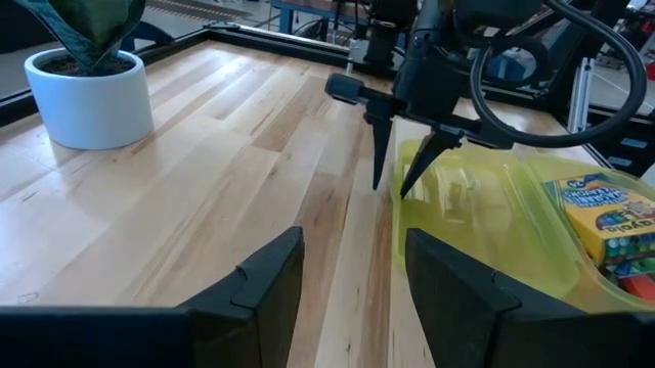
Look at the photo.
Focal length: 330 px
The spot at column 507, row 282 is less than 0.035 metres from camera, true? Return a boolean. false
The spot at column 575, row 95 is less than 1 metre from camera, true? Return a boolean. true
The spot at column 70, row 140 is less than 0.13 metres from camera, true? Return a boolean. false
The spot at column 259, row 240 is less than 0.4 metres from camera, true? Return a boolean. true
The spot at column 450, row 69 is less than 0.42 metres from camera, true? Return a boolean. true
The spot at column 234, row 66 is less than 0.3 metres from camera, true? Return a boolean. false
